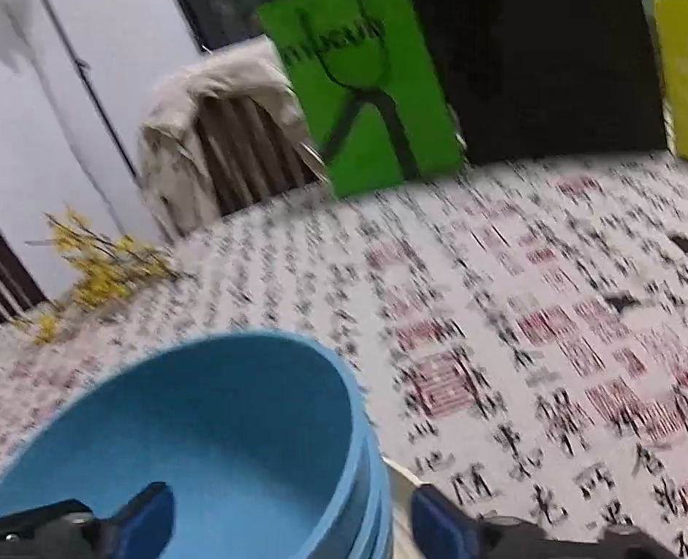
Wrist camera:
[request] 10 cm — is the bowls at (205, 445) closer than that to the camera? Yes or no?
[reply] No.
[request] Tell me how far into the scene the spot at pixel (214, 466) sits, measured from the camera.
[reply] In this image, the depth of the spot at pixel (214, 466) is roughly 20.6 cm.
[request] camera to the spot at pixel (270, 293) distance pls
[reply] In this image, the depth of the spot at pixel (270, 293) is roughly 54.6 cm.
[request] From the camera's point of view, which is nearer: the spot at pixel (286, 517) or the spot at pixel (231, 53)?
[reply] Of the spot at pixel (231, 53) and the spot at pixel (286, 517), the one nearer the lens is the spot at pixel (286, 517).
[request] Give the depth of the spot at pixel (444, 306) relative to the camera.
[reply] Along the camera's viewing axis, the spot at pixel (444, 306) is 41.9 cm out.
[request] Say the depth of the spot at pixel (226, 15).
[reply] The spot at pixel (226, 15) lies at roughly 195.0 cm from the camera.
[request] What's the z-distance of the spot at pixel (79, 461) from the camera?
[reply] The camera is separated from the spot at pixel (79, 461) by 18.7 cm.
